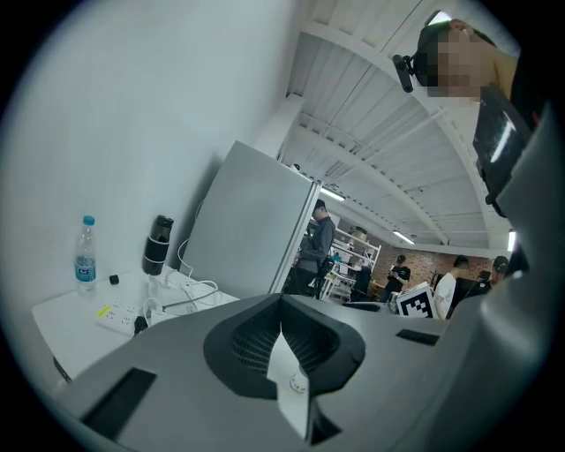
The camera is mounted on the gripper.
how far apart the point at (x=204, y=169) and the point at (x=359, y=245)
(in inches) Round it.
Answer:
Roughly 172in in a straight line.
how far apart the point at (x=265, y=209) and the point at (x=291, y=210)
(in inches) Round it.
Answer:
Roughly 6in in a straight line.
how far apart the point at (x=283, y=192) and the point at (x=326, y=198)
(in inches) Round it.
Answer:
Roughly 136in in a straight line.
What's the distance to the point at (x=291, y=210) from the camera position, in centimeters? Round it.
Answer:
That's 73cm.
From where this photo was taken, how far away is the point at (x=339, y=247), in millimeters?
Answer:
3702mm, roughly.
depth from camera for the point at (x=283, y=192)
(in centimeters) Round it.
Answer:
The depth is 71cm.
